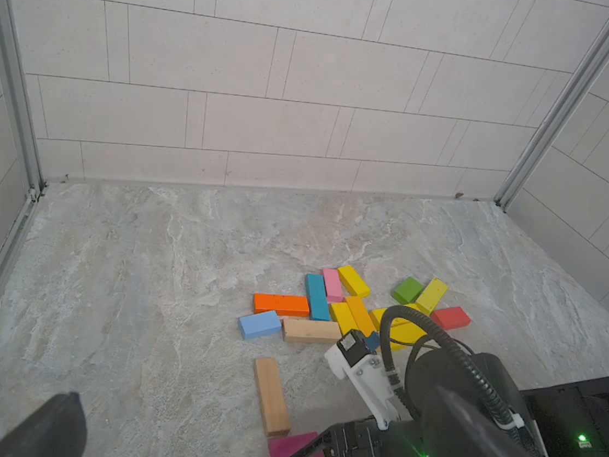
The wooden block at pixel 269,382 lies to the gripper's right.
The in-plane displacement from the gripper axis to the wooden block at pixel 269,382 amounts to 17 millimeters to the right and 324 millimeters down.
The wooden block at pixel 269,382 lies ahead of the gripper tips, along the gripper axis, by 258 millimeters.
